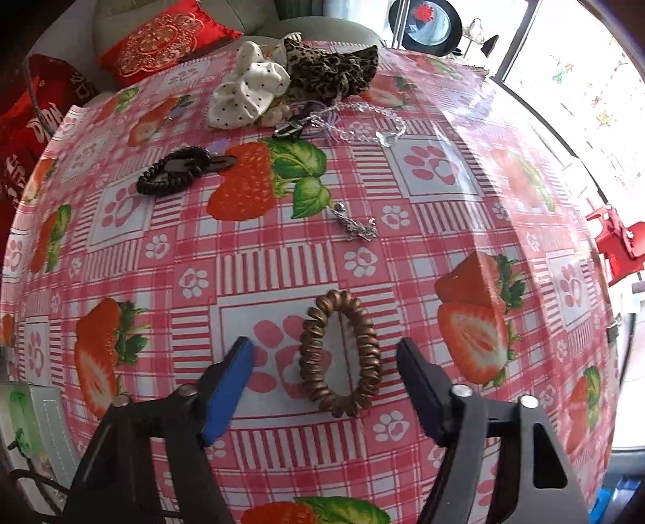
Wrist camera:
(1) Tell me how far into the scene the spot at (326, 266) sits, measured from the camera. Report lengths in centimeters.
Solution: 13.9 cm.
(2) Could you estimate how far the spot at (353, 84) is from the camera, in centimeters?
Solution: 17.4 cm.
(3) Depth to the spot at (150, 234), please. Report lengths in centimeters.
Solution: 13.9 cm.
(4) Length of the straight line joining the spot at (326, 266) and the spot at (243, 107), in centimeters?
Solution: 14.6 cm.
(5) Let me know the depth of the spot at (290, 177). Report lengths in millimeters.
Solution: 159 mm.
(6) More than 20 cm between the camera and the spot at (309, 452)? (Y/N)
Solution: N.
